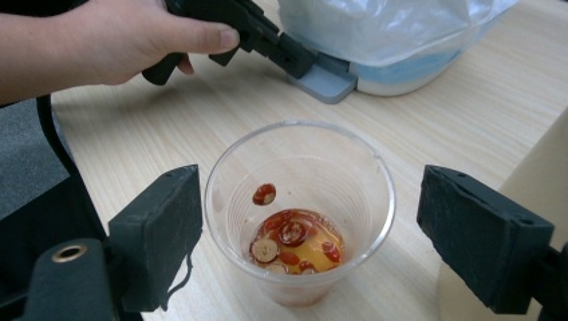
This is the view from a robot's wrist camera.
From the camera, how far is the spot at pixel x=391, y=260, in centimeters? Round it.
Looks like 18 cm.
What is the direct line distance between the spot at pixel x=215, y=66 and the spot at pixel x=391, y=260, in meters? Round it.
I get 0.25 m.
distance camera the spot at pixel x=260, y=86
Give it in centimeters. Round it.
Looks like 29 cm.
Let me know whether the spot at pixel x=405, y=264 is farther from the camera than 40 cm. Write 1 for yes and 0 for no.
0
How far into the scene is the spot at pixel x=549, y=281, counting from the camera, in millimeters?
I'd say 60 mm.
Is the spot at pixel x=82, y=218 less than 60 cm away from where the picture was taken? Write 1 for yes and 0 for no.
1
